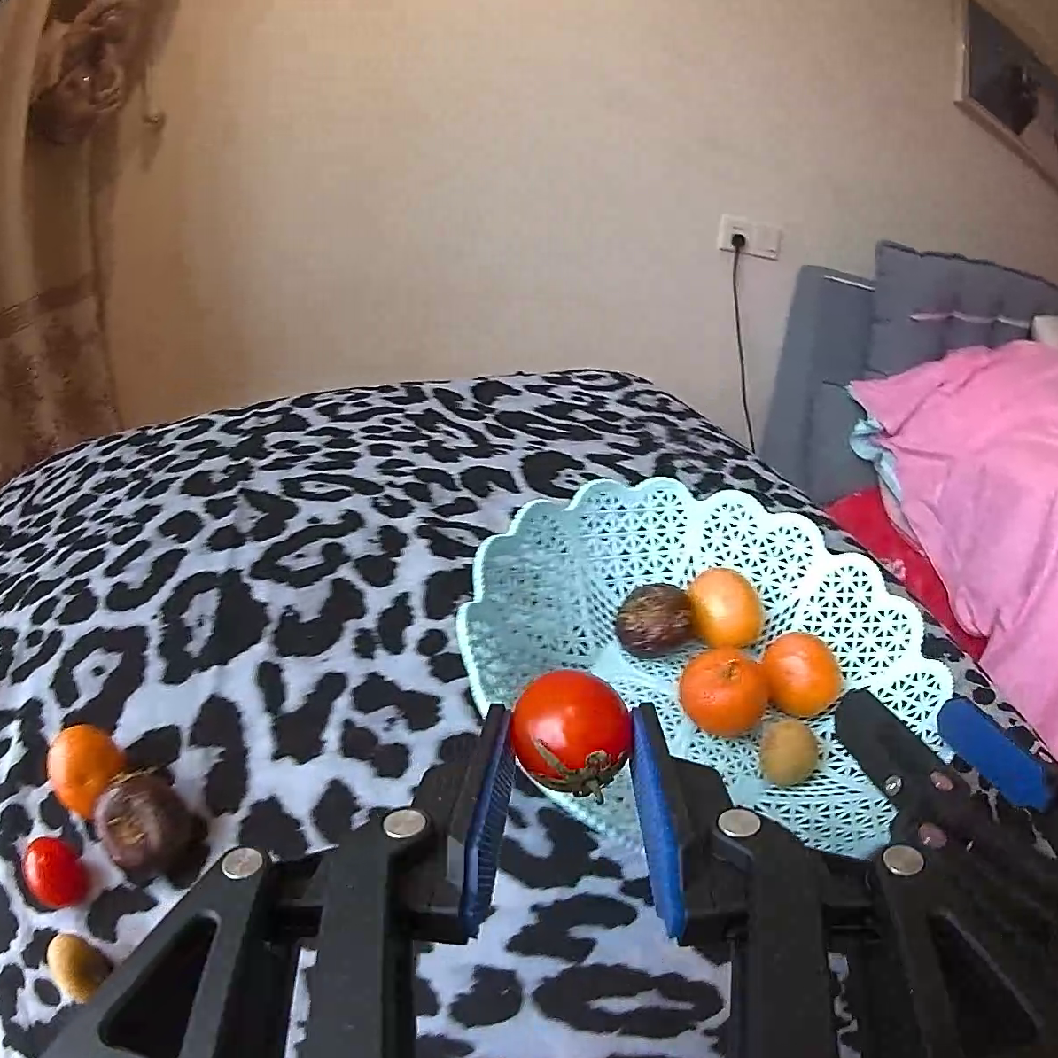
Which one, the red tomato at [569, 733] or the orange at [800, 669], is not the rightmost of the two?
The red tomato
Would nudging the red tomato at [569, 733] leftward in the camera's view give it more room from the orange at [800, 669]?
Yes
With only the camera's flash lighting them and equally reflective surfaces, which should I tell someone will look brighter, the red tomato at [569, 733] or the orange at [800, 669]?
The red tomato
